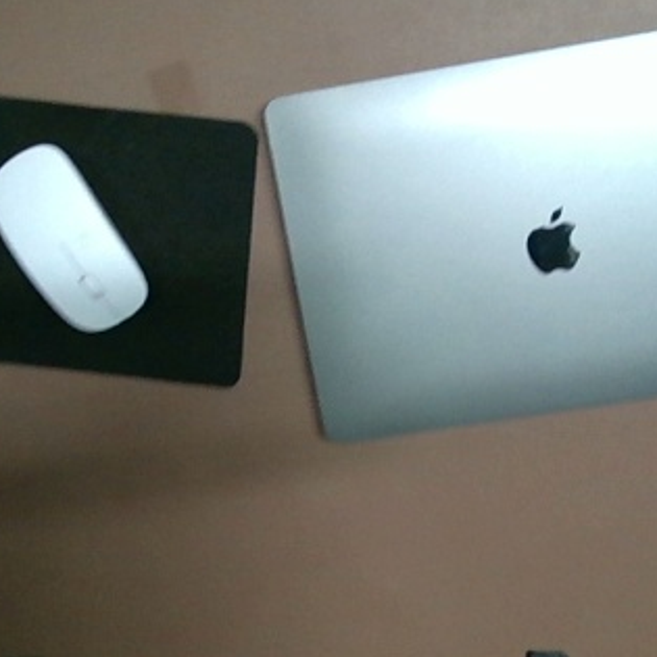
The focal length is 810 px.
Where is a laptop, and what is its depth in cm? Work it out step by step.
Position in the image: (547, 232)
Endpoints: (532, 52), (592, 403)
Apparent size = √((592 - 532)² + (403 - 52)²) = 356 px
Physical size ≈ 20.9 cm
Distance from the camera = focal length · physical size / apparent size = 810 · 20.9 / 356 = 47.6 cm
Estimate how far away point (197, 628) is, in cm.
55.5
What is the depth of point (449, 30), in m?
0.45
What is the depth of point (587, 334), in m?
0.49
